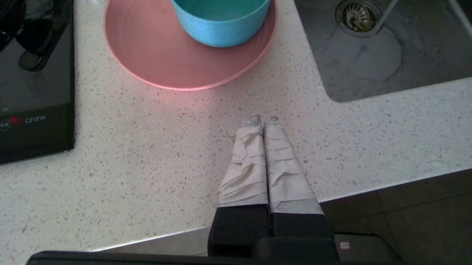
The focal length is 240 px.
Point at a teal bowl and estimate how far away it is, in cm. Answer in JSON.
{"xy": [222, 22], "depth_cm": 25.0}
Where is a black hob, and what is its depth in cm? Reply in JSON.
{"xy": [37, 36], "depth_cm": 30.5}
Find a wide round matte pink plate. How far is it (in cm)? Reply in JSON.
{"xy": [179, 64], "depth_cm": 28.6}
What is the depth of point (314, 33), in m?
0.317
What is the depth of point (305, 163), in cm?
26.4
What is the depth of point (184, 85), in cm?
26.8
